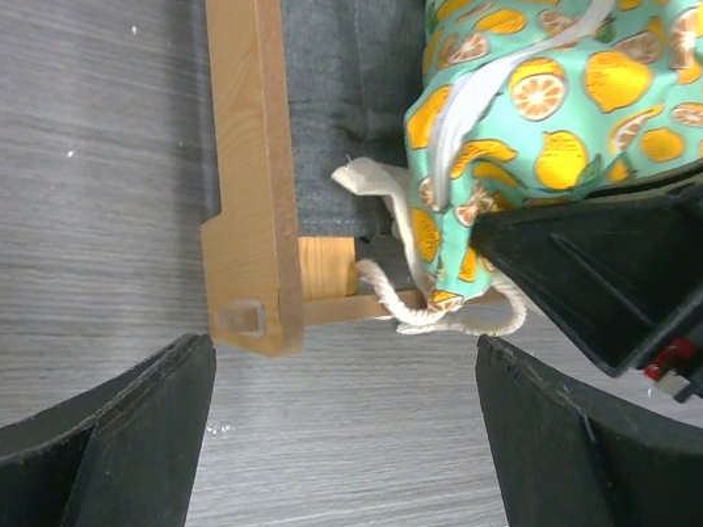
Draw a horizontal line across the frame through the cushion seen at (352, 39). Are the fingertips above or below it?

below

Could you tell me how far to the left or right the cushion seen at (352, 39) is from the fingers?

right: 0.3 cm

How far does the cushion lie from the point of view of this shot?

about 23.6 cm

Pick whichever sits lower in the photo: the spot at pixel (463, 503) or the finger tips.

the spot at pixel (463, 503)

